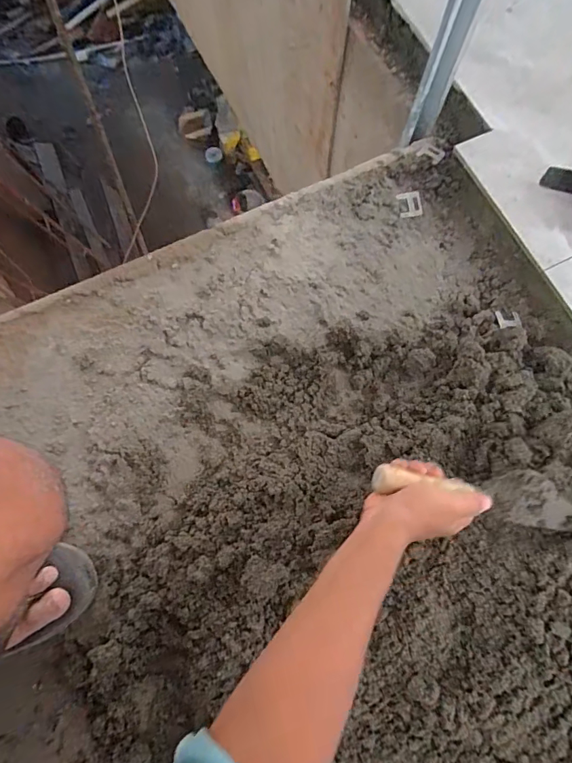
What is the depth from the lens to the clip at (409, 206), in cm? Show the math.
Edges: (407, 192), (412, 218)
True span across the line of sight ≈ 4.4 cm
Span in the image = sqrt((412 - 407)^2 + (218 - 192)^2) = 26 px
Focal length ≈ 430 px
Depth = focal length * true span / span in the image = 430 * 4.4 / 26 = 72.8 cm
